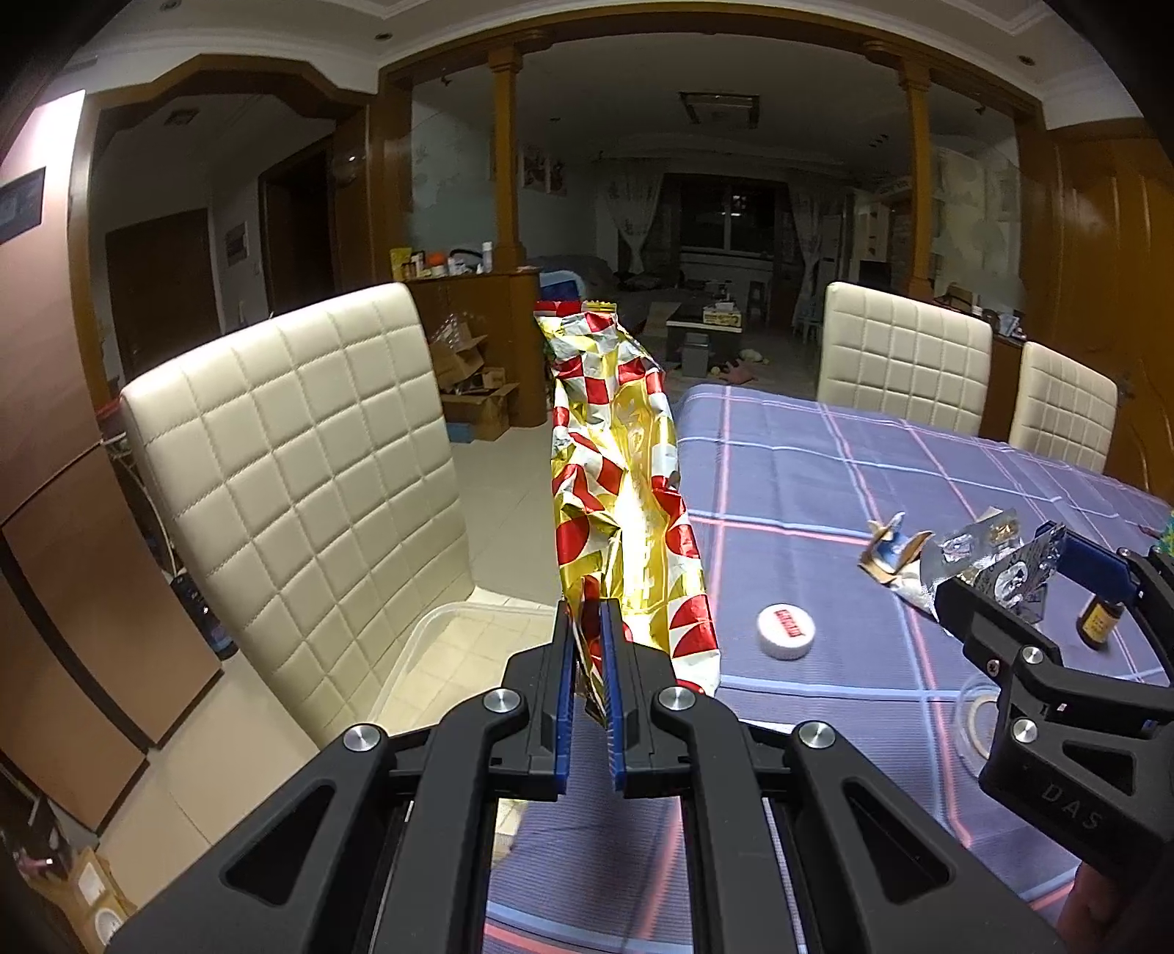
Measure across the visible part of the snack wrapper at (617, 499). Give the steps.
Real size: about 4.4 cm
Edge pixels: (554, 512), (677, 488)
Size in pixels = sqrt((677 - 554)^2 + (512 - 488)^2) = 125 px
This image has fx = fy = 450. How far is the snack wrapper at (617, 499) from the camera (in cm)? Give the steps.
Distance from the camera = focal length * real size / size in pixels = 450 * 4.4 / 125 = 15.8 cm
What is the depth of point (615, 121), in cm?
344.0
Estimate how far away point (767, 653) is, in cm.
25.5
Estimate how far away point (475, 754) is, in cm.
6.3
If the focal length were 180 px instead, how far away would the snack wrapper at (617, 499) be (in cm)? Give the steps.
Distance from the camera = focal length * real size / size in pixels = 180 * 4.4 / 125 = 6.3 cm
